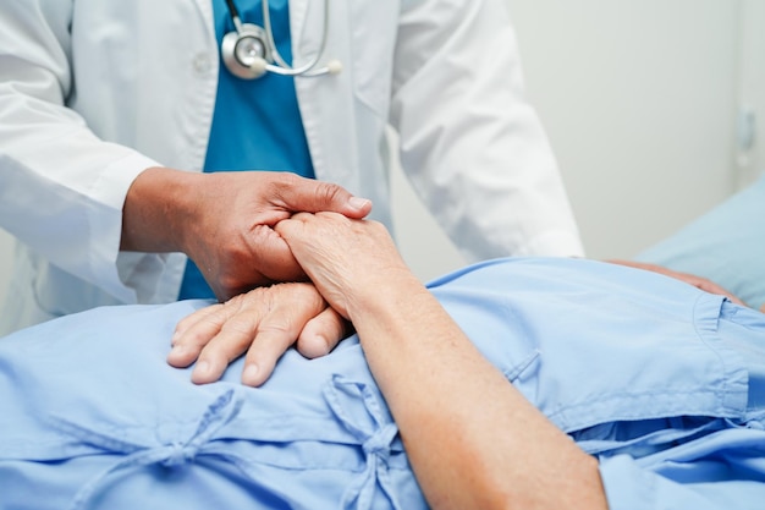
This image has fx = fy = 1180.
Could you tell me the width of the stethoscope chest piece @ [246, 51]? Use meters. Best guess: 0.042 meters.
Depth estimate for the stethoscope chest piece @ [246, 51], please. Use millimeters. It's about 1050 millimeters away.
